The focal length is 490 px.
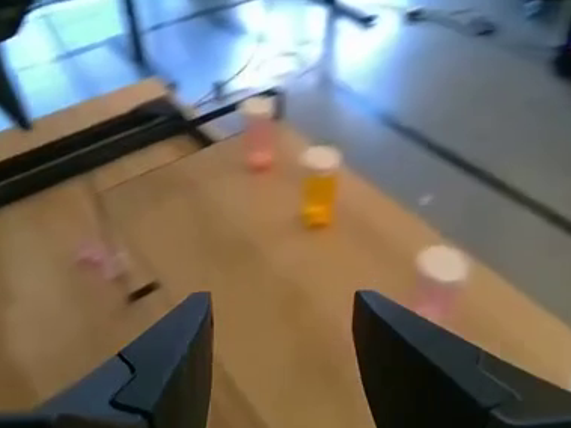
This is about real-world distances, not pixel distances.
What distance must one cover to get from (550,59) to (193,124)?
2.558m

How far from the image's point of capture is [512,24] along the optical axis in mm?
2963

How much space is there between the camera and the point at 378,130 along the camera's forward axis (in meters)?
2.219

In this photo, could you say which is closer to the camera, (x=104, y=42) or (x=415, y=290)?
(x=415, y=290)

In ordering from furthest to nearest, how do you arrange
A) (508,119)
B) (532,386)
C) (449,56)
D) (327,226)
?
(449,56), (508,119), (327,226), (532,386)

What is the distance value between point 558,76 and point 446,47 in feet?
1.860

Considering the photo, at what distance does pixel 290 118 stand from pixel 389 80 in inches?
23.48

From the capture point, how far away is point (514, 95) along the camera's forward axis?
7.969ft

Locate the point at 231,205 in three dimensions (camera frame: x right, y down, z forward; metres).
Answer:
(-0.045, -0.007, 0.401)

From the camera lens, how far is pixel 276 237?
0.377 meters

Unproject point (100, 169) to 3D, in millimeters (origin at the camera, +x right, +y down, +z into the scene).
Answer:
(-262, -63, 670)

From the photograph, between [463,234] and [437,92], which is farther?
[437,92]

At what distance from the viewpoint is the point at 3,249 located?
21.91 inches

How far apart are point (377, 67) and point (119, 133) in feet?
7.021

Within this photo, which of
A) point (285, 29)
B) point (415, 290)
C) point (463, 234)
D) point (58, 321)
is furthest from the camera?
point (285, 29)

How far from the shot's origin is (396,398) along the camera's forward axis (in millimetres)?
85

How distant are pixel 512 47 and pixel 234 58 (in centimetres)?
151.8

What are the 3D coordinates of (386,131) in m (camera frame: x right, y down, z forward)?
(0.438, -0.361, 2.208)

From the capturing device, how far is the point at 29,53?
2.735 meters

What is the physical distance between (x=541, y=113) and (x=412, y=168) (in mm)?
756

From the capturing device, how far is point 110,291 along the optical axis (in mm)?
516

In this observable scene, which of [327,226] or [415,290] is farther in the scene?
[327,226]

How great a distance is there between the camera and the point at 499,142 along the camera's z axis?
2156 millimetres
